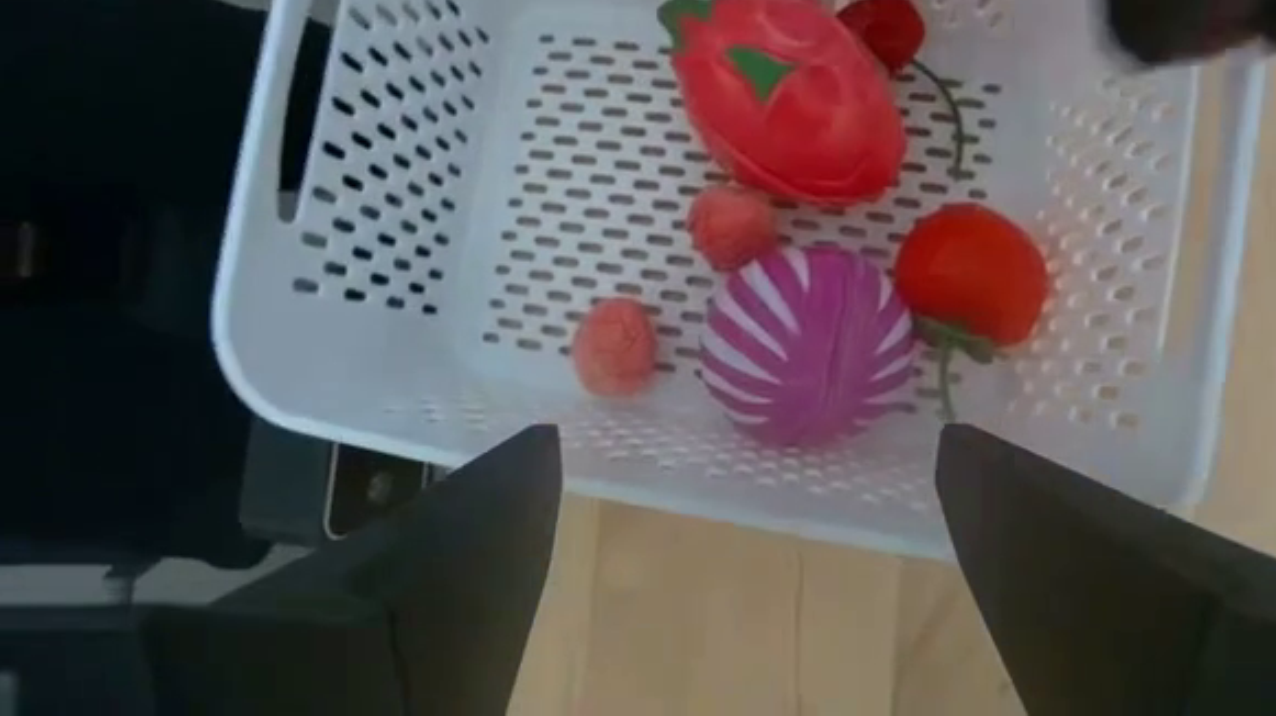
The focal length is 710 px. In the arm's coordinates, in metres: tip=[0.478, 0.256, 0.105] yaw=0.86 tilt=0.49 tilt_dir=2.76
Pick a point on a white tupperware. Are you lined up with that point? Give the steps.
White tupperware: at (1138, 343)
Going straight down, the gripper lands at: (780, 430)
Error right in the picture ≈ 0.077 m
Error up in the picture ≈ 0.020 m
Picture right, in the arm's axes = (cos(yaw), sin(yaw)) = (cos(0.86), sin(0.86)) = (0.652, 0.758)
Picture up, in the arm's axes = (-sin(yaw), cos(yaw)) = (-0.758, 0.652)
Move = error right × picture right + error up × picture up = 0.077 × (0.652, 0.758) + 0.020 × (-0.758, 0.652) = (0.035, 0.071) m
New position = tip + move = (0.478, 0.256) + (0.035, 0.071) = (0.513, 0.327) m
Distance to move = √(0.035² + 0.071²) = 0.079 m
Lined up (within 0.02 m)? 0.079 ≥ 0.02, so no
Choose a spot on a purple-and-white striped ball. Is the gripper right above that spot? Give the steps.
Purple-and-white striped ball: at (807, 343)
Going straight down, the gripper lands at: (780, 430)
Error right in the picture ≈ 0.007 m
Error up in the picture ≈ 0.021 m
Picture right, in the arm's axes = (cos(yaw), sin(yaw)) = (cos(0.86), sin(0.86)) = (0.652, 0.758)
Picture up, in the arm's axes = (-sin(yaw), cos(yaw)) = (-0.758, 0.652)
Move = error right × picture right + error up × picture up = 0.007 × (0.652, 0.758) + 0.021 × (-0.758, 0.652) = (-0.011, 0.019) m
New position = tip + move = (0.478, 0.256) + (-0.011, 0.019) = (0.467, 0.275) m
Distance to move = √((-0.011)² + 0.019²) = 0.022 m
Lined up (within 0.02 m)? 0.022 ≥ 0.02, so no
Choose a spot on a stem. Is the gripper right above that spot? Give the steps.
Stem: at (958, 119)
Going straight down, the gripper lands at: (780, 430)
Error right in the picture ≈ 0.053 m
Error up in the picture ≈ 0.093 m
Picture right, in the arm's axes = (cos(yaw), sin(yaw)) = (cos(0.86), sin(0.86)) = (0.652, 0.758)
Picture up, in the arm's axes = (-sin(yaw), cos(yaw)) = (-0.758, 0.652)
Move = error right × picture right + error up × picture up = 0.053 × (0.652, 0.758) + 0.093 × (-0.758, 0.652) = (-0.036, 0.101) m
New position = tip + move = (0.478, 0.256) + (-0.036, 0.101) = (0.442, 0.357) m
Distance to move = √((-0.036)² + 0.101²) = 0.107 m
Lined up (within 0.02 m)? 0.107 ≥ 0.02, so no
